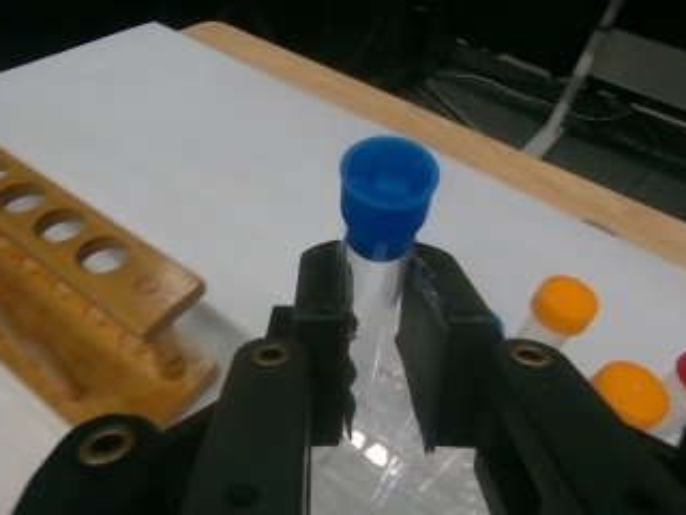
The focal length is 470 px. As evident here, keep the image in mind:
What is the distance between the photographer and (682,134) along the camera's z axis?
1806 mm

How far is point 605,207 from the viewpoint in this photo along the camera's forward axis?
1.468 ft

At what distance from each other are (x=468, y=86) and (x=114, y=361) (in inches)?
75.38

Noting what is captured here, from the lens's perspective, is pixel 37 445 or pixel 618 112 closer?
pixel 37 445

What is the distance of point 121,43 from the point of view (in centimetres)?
51.6

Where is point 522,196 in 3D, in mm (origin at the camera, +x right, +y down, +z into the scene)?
(156, -53, 412)

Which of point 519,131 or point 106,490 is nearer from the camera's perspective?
point 106,490

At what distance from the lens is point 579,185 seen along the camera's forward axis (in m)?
0.465

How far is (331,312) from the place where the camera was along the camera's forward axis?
76 millimetres

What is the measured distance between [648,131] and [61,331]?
6.862ft

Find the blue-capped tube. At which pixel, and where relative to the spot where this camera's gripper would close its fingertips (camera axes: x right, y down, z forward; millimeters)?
[384,228], offset (1, -11, -39)

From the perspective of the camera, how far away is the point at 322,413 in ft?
0.259

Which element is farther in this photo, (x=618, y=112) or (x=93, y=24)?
(x=618, y=112)

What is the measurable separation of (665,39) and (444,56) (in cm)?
75.6

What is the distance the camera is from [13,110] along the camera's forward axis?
40.8 cm

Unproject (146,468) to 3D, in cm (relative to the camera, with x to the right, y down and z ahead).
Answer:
(-2.2, 2.4, 5.2)

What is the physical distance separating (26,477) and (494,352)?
24.2cm

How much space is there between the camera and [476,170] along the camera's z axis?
1.406 feet
